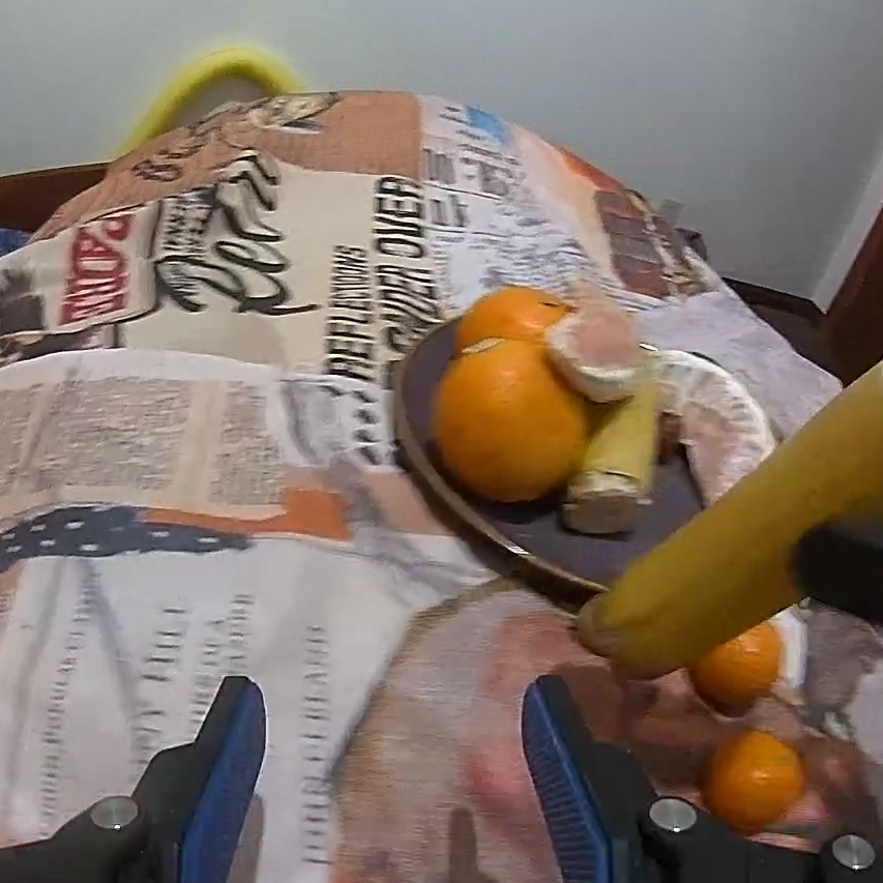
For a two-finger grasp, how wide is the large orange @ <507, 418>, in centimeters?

The breadth of the large orange @ <507, 418> is about 5.7 cm.

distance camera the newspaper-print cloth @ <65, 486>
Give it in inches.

The range from the camera to the newspaper-print cloth @ <65, 486> is 8.6 in.

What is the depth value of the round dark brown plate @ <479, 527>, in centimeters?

The depth of the round dark brown plate @ <479, 527> is 23.3 cm.

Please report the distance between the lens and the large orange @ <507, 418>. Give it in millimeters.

The z-distance from the camera to the large orange @ <507, 418> is 226 mm.

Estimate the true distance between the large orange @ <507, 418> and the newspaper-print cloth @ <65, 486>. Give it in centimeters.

In the real scene, the large orange @ <507, 418> and the newspaper-print cloth @ <65, 486> are separated by 16.7 cm, point to point.

